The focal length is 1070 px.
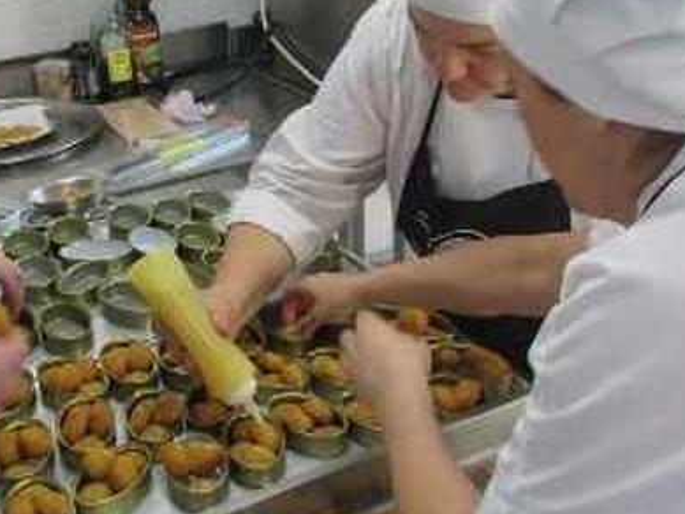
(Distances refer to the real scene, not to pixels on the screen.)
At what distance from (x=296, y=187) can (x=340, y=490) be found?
1.50 ft

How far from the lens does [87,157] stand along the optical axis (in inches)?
76.2

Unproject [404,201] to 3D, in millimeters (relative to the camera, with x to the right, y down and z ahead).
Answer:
(81, -74, 1406)

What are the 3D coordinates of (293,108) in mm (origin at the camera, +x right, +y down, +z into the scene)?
(-101, -304, 2163)

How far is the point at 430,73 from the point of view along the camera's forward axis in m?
1.28

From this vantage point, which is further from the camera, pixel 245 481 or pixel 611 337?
pixel 245 481

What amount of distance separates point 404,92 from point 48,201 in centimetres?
67

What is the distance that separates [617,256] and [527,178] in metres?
0.66

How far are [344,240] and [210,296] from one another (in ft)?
2.56

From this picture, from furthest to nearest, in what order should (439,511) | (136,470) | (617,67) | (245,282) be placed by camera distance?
(245,282), (136,470), (439,511), (617,67)

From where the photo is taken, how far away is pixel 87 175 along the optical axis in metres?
1.82

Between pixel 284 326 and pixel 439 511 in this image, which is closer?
pixel 439 511

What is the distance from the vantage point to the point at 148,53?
86.5 inches

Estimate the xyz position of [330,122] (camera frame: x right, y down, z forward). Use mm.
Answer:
(-16, -174, 1371)

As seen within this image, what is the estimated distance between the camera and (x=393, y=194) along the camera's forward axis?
1421 mm

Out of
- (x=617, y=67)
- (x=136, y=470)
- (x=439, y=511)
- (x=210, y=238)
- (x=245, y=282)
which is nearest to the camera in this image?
(x=617, y=67)

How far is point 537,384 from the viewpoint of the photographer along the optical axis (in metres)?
0.73

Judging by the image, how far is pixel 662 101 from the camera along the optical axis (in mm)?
662

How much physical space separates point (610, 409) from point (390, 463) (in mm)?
280

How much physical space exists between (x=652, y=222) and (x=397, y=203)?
29.4 inches

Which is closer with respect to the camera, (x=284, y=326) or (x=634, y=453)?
(x=634, y=453)

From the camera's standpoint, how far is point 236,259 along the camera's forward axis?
1.28 metres

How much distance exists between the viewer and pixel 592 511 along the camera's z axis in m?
0.69
